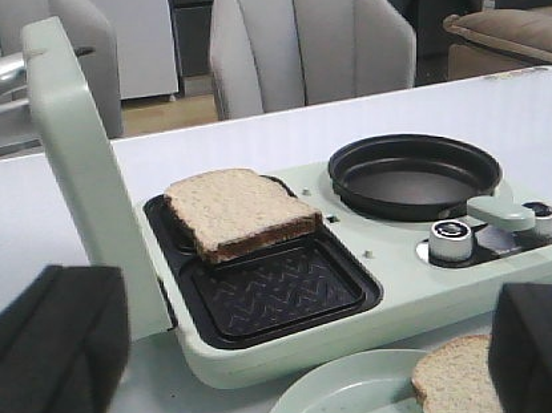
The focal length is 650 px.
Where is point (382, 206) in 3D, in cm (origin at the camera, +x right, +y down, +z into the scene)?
(9.2, 0.0, 56.2)

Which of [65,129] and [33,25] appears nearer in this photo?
[65,129]

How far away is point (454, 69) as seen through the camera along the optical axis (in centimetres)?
198.8

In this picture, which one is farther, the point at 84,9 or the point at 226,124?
the point at 84,9

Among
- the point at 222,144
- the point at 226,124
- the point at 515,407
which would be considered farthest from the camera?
the point at 226,124

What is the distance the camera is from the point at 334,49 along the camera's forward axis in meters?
1.49

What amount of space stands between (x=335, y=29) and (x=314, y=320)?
1.14 metres

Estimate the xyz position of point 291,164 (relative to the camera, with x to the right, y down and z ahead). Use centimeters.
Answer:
(2.0, -5.5, 83.3)

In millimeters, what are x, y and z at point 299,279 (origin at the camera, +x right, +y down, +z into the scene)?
(19, 56, 504)

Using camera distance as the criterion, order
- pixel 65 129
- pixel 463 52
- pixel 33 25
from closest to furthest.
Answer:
pixel 65 129 < pixel 33 25 < pixel 463 52

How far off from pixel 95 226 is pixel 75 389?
278 mm

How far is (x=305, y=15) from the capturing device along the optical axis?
1.48 m

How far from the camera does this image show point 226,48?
4.481 feet

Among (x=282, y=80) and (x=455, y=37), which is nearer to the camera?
(x=282, y=80)

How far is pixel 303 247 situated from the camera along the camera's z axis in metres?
0.54

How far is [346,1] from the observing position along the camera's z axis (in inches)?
57.90

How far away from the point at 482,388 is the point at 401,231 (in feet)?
0.52

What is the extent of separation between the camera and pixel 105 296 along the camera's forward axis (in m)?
0.10

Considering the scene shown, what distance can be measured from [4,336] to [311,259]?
0.44 meters

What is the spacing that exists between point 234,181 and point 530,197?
277 millimetres

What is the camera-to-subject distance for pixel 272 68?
1.47 m

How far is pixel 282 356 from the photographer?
443 mm

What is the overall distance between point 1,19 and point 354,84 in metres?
0.89
